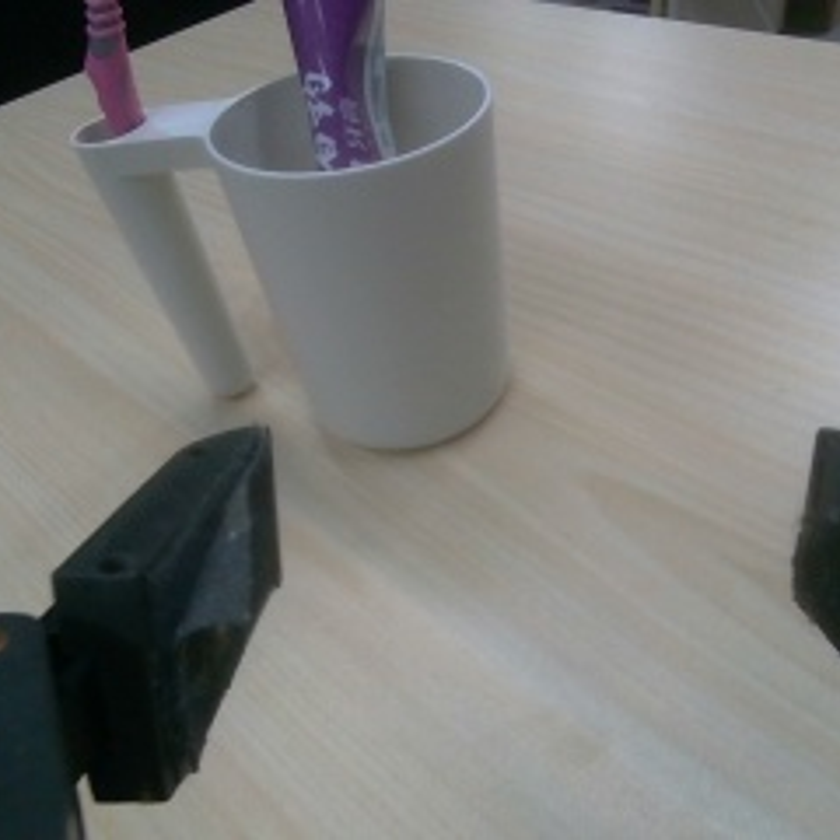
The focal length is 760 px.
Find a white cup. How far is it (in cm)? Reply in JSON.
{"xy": [383, 264], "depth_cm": 19.3}
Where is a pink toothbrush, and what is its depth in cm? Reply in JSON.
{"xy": [106, 57], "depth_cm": 19.6}
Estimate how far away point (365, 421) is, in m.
0.233
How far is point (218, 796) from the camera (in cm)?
17.5
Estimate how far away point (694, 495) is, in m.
0.219
